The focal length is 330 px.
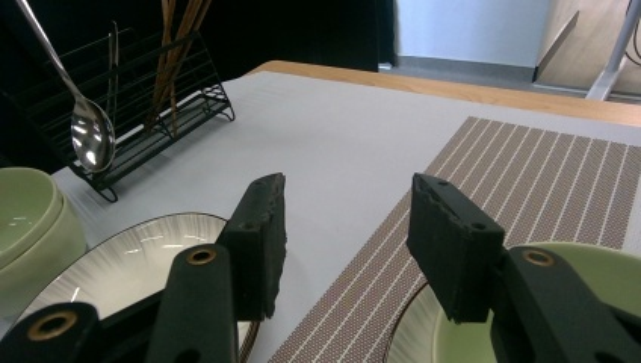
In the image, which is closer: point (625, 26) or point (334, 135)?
point (334, 135)

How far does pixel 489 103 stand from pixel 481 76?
58.86 inches

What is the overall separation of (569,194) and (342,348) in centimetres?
21.7

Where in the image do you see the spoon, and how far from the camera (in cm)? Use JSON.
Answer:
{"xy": [92, 139], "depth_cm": 22.3}

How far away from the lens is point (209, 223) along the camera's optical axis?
271mm

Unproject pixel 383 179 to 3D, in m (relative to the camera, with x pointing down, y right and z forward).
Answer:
(-0.001, 0.063, 0.323)

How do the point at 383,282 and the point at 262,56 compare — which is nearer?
the point at 383,282

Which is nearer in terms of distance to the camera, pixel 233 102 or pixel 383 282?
pixel 383 282

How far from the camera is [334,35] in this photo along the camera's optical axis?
5.058 feet

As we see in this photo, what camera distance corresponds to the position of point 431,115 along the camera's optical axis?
39.0cm

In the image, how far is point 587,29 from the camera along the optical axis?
186.2 cm

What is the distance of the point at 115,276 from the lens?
0.271m

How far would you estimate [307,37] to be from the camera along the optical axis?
159.6 centimetres

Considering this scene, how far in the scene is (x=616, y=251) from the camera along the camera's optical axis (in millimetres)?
145

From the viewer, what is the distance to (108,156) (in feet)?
0.742

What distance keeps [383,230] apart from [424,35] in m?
1.812

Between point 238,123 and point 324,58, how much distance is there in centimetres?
131.5

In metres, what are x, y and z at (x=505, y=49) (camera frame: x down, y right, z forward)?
(-0.631, 0.895, 1.567)
